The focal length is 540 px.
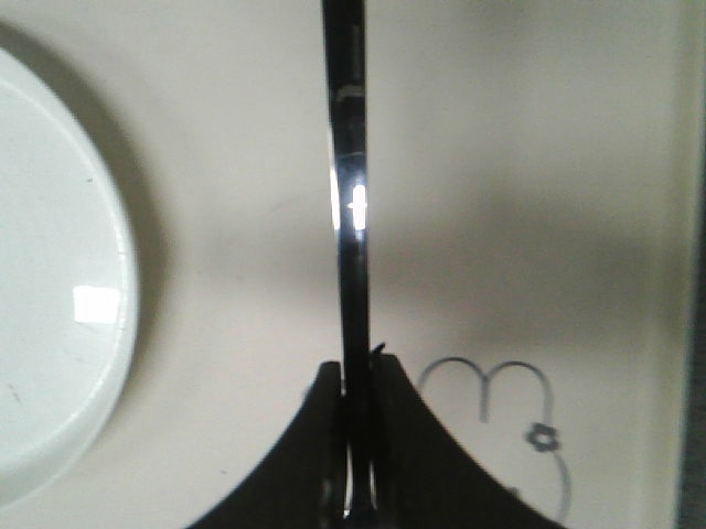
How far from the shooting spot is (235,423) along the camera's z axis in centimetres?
20.9

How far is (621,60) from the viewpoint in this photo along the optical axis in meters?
0.186

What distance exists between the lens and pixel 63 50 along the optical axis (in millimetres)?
196

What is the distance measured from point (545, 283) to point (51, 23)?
0.654 feet

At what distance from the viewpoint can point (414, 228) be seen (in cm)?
19.7

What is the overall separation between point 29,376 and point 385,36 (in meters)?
0.185

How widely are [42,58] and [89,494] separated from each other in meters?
0.167

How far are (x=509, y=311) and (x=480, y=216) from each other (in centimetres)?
3.6

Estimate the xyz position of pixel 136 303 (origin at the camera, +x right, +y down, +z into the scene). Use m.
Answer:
(-0.079, 0.019, 0.202)

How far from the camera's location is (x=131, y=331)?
0.666 feet

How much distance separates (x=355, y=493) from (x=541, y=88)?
154mm

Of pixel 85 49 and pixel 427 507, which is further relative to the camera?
pixel 85 49

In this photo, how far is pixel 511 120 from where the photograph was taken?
191mm

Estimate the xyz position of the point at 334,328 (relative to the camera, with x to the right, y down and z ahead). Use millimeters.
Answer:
(-5, 29, 203)

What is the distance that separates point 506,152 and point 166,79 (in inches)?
4.87

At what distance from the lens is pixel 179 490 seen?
0.213m

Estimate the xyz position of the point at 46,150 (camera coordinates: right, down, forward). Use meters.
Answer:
(-0.111, -0.037, 0.201)

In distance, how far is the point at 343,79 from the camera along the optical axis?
77mm

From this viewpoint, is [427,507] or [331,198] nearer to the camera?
[427,507]

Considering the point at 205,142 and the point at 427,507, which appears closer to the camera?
the point at 427,507

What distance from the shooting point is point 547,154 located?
191 millimetres
